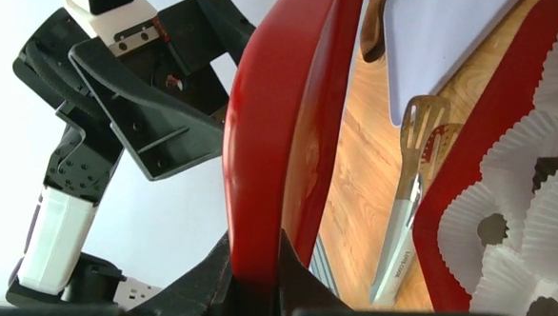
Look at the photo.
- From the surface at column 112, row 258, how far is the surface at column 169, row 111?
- approx. 0.758 meters
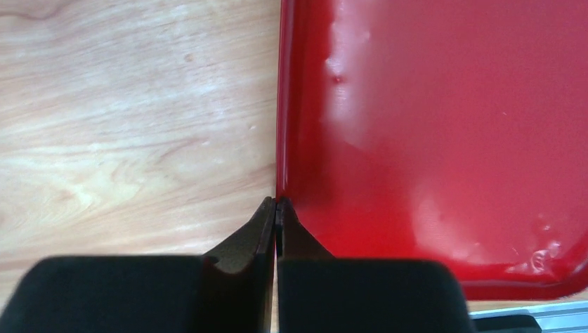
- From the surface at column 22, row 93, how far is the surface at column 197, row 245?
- approx. 0.112 meters
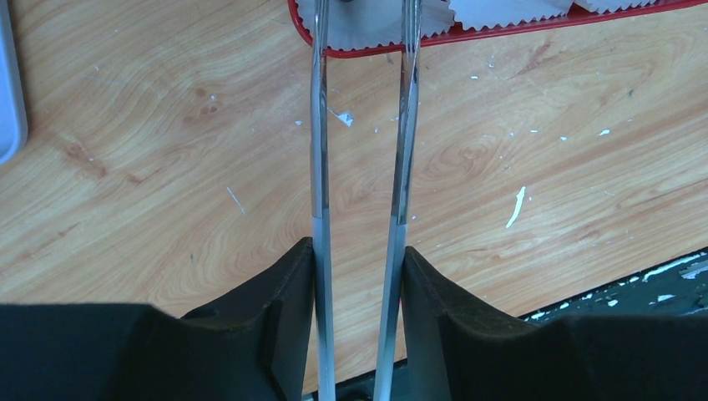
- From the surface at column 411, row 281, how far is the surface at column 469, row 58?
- approx. 0.151 meters
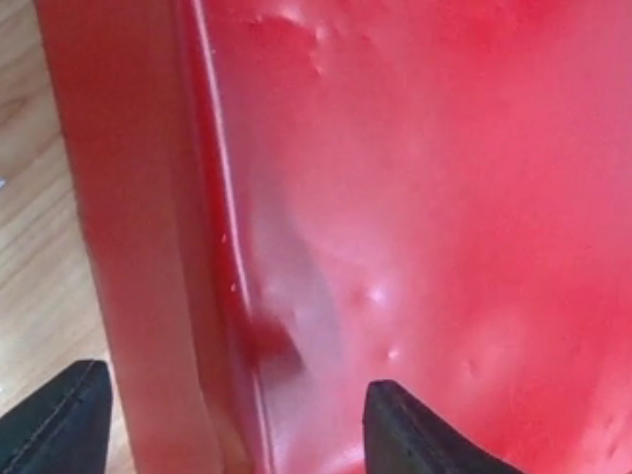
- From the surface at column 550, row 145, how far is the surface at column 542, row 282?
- approx. 0.032 meters
